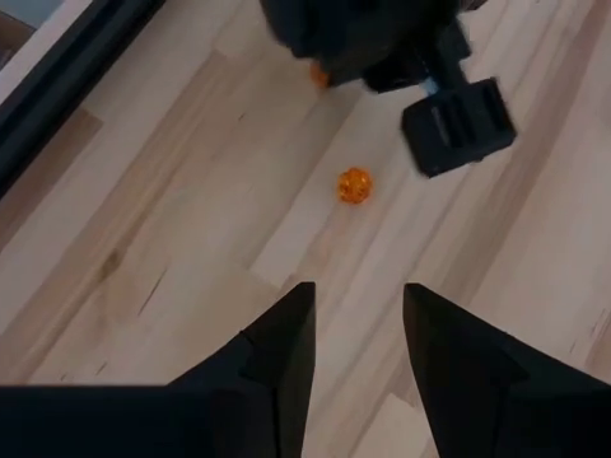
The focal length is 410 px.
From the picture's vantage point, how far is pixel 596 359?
0.976 feet

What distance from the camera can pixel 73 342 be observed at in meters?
0.231

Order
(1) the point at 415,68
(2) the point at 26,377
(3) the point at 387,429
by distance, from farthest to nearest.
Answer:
(3) the point at 387,429
(2) the point at 26,377
(1) the point at 415,68

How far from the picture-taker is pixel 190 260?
0.247 meters

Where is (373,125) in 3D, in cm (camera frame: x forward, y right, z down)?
(27.7, 4.6, -7.0)

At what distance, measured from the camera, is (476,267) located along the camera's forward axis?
28.4 cm

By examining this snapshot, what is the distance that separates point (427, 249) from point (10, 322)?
0.811 ft

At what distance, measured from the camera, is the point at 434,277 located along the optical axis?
27.6cm

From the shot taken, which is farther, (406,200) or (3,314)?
(406,200)

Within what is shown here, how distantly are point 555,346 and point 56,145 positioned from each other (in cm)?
35.4

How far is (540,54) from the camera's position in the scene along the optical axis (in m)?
0.309

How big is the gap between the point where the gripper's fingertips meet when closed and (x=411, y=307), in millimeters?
15

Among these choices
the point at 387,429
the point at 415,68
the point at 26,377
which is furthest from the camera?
the point at 387,429

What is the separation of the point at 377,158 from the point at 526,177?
11.9 centimetres

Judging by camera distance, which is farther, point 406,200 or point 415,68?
point 406,200

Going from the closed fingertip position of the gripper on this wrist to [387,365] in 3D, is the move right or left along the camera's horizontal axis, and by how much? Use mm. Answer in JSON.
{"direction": "right", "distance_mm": 37}

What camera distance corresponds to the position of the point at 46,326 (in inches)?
9.03

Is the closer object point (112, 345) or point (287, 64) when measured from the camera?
point (112, 345)

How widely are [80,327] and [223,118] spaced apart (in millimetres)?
144

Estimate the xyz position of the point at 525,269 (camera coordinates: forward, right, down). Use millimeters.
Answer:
(291, 161, 29)

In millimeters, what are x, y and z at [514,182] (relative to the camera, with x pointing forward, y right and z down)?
(295, 155, -34)

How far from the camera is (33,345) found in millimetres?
227

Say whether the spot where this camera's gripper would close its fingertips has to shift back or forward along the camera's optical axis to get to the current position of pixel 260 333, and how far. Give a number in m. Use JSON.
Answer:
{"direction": "back", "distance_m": 0.034}

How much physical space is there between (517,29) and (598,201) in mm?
148

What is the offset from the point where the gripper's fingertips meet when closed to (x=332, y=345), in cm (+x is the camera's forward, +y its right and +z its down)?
(15.0, 0.1, 5.3)

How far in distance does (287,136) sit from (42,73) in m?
0.133

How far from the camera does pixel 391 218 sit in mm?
274
